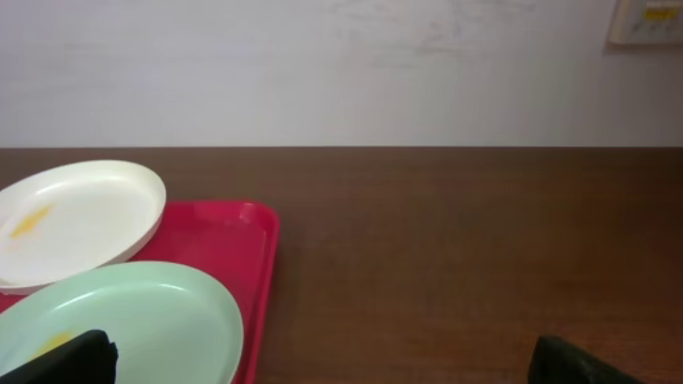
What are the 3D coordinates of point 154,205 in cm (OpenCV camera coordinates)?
(-19.1, 1.4, 43.5)

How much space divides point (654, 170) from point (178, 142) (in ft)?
2.077

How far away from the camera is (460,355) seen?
0.306 m

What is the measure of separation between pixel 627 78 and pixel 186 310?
60.1 centimetres

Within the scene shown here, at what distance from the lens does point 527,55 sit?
57.0cm

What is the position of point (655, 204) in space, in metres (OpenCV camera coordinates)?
(0.342, 0.013, 0.491)

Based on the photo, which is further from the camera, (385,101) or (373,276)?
(385,101)

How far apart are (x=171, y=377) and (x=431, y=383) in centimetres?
17.0

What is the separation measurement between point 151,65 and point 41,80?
0.162m

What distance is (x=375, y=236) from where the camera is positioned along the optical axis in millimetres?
430

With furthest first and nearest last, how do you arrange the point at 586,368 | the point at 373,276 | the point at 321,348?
the point at 373,276, the point at 321,348, the point at 586,368

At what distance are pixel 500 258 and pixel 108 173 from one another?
41.9 centimetres

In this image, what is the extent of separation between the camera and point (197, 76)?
58.0 centimetres

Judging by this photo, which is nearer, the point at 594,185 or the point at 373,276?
the point at 373,276

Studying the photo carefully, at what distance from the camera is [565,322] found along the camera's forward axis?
334 millimetres

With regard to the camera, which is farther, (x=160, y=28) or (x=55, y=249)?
(x=160, y=28)

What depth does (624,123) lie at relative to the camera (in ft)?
2.011

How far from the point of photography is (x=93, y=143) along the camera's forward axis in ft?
2.056

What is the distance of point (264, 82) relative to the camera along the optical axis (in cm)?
58.5

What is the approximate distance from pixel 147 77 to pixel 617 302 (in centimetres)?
58.6

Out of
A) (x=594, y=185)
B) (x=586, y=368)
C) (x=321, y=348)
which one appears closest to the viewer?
(x=586, y=368)

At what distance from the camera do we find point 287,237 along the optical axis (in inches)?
16.78

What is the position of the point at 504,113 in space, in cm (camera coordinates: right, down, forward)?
(22.1, -10.6, 60.6)
